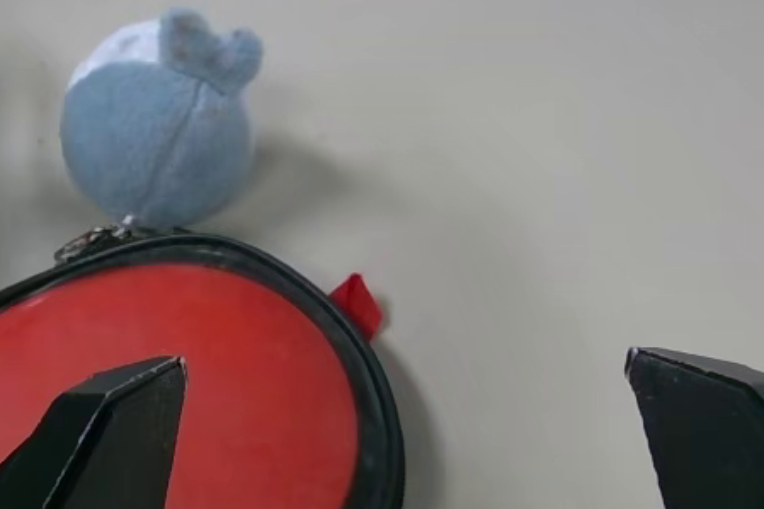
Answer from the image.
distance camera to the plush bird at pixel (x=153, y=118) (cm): 25
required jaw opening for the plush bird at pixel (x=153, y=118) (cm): 7
